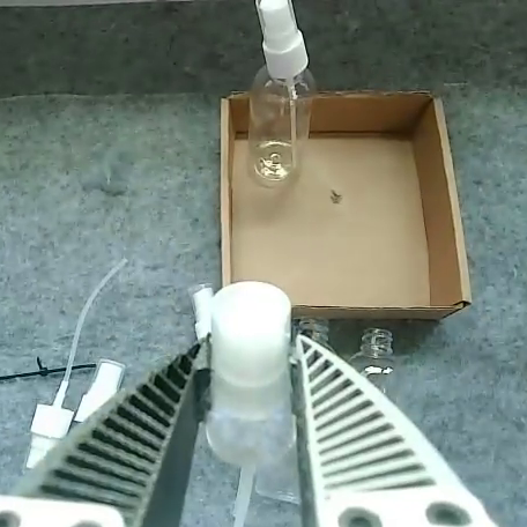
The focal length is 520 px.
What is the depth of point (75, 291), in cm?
36.8
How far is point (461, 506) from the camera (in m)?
0.076
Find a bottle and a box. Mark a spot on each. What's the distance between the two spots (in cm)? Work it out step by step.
Bottle: at (283, 91), depth ~ 30.5 cm
Box: at (363, 239), depth ~ 37.9 cm
Gap in the image plane ~ 10.4 cm
Depth gap = 37.9 - 30.5 = 7.4 cm
Total distance = sqrt(gap in the image plane**2 + depth gap**2) = sqrt(10.4**2 + 7.4**2) = 12.8 cm
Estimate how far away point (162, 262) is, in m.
0.375
